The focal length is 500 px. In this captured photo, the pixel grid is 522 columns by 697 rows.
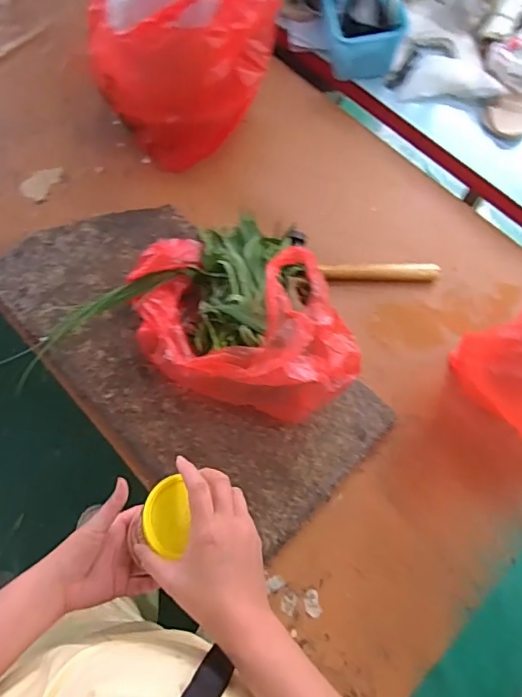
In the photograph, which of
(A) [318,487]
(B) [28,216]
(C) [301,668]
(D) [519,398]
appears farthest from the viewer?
(B) [28,216]

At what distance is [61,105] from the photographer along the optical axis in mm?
874

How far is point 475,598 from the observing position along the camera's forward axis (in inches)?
26.51

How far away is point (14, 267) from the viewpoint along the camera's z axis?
755 millimetres

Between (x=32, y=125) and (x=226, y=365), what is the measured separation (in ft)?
2.052

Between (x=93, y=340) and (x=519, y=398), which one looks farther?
(x=93, y=340)

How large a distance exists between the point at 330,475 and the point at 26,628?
39.4cm

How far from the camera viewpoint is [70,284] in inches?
29.52

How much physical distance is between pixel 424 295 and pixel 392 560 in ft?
1.280

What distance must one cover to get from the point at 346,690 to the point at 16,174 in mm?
898

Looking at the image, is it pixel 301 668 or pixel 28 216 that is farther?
pixel 28 216

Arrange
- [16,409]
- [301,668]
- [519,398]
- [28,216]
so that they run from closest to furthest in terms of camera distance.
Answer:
[301,668], [519,398], [28,216], [16,409]

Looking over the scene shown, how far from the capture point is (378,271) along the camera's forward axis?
807mm

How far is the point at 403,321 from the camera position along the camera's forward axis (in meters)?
0.792

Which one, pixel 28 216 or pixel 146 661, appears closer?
pixel 146 661

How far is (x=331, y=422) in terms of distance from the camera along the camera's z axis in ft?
2.333

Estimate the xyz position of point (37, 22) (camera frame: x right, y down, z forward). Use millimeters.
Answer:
(-452, -660, 951)

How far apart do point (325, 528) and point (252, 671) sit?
309 mm

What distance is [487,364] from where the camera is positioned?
64.1 cm

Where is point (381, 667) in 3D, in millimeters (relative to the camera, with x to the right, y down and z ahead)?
(144, 380, 633)

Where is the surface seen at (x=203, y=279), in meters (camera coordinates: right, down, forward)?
(-0.085, -0.102, 0.726)

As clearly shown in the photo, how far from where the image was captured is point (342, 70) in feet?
2.816

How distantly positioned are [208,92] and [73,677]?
0.734m
